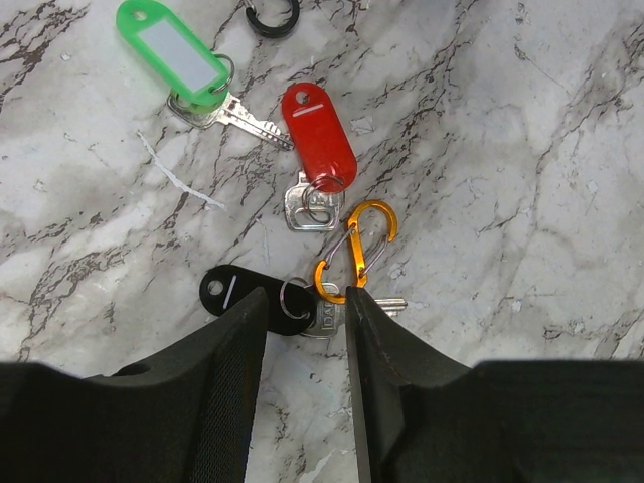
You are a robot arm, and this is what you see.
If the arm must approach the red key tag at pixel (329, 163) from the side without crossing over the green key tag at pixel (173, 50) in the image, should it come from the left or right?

right

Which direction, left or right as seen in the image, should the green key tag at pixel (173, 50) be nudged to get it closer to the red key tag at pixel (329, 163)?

right

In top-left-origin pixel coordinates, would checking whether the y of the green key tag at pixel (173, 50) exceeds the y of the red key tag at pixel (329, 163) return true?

no

